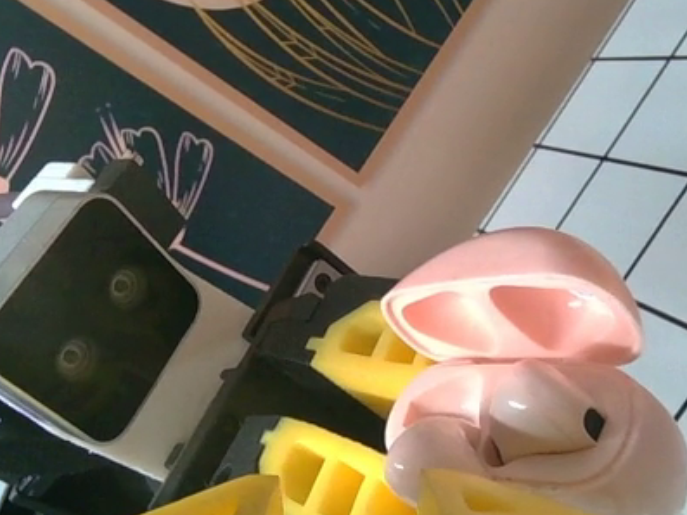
**Question:** Can you tell if pixel (80, 64) is closer to the camera than pixel (96, 356)? (yes/no)
**Answer:** No.

**Question:** Guess how far pixel (59, 343) is from the lens.
**Answer:** 13.6 cm.

**Question:** Tell me the distance between pixel (80, 64) and the case at (568, 438).
**Answer:** 61.2 cm.

**Question:** Compare the depth of pixel (251, 381) and the case at (568, 438). Which is farther?
**Answer:** Pixel (251, 381).

